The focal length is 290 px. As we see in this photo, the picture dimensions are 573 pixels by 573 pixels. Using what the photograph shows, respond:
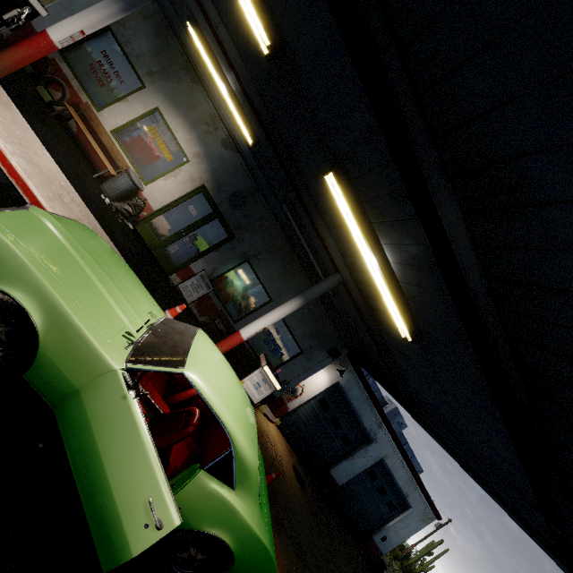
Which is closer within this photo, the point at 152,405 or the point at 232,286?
the point at 152,405

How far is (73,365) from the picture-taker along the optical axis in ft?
8.21

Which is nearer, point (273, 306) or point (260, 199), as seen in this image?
point (260, 199)

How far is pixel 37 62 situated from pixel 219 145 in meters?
5.16

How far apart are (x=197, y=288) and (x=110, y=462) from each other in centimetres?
711

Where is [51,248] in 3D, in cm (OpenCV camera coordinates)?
(-229, -37, 279)

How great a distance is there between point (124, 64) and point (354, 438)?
1606 cm

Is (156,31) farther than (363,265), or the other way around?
(156,31)

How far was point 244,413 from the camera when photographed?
12.3ft

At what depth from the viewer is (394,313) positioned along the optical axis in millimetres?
4703

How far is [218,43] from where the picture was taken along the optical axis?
17.4 ft

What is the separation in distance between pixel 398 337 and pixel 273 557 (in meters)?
3.96

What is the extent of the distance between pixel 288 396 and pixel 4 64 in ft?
38.5

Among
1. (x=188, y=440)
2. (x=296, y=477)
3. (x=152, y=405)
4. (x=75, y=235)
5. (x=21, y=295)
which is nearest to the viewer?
(x=21, y=295)

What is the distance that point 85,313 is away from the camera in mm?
2656

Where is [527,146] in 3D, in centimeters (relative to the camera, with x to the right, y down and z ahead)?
(144, -84, 171)

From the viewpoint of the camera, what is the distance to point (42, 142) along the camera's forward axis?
20.3 feet

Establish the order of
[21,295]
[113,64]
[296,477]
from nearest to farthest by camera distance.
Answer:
[21,295]
[113,64]
[296,477]

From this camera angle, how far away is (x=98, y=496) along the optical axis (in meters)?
2.32

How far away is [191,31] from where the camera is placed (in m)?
6.79

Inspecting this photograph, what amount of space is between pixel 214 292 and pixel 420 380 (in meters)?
6.66

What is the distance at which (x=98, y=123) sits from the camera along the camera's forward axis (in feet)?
26.9

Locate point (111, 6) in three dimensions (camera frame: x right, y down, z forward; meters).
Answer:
(-2.99, -4.78, 4.90)
